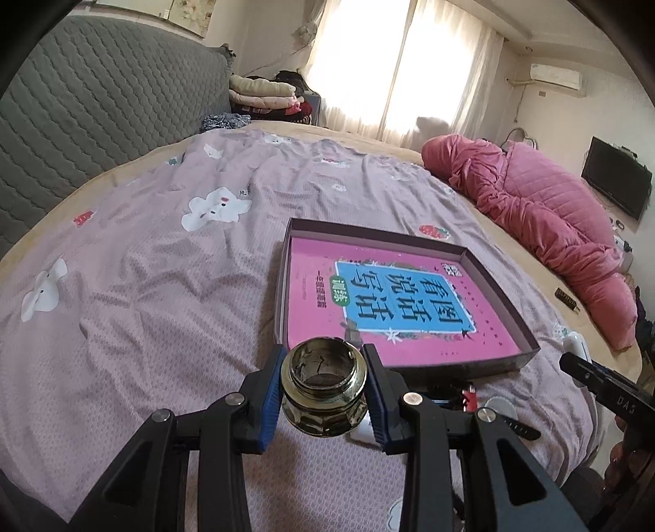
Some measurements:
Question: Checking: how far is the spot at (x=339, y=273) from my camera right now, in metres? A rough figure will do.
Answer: roughly 0.30 m

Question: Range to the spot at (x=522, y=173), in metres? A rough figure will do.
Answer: roughly 0.71 m

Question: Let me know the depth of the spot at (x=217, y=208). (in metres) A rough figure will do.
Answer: roughly 0.37 m

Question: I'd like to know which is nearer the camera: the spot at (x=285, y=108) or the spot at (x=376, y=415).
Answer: the spot at (x=376, y=415)

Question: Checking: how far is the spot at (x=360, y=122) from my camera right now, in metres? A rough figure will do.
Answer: roughly 2.33 m

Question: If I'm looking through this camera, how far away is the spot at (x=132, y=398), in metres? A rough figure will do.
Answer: roughly 0.14 m

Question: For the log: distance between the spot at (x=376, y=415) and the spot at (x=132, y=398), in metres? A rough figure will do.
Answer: roughly 0.18 m

